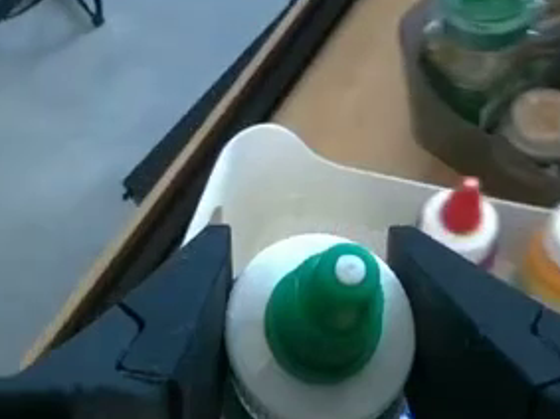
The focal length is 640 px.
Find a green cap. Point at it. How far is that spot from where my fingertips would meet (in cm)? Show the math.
Where the fingertips would meet: at (306, 254), depth ≈ 11.0 cm
Green cap: at (323, 315), depth ≈ 7.6 cm
Ahead = object depth − fingertip depth = 7.6 − 11.0 = -3.4 cm
Right of the fingertips ≈ -0.1 cm
Down from the fingertips ≈ 0.1 cm
Distance = √(ahead² + right² + down²) = √((-3.4)² + (-0.1)² + 0.1²) = 3.4 cm
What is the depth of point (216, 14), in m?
1.606
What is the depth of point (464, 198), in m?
0.231
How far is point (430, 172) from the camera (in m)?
0.366
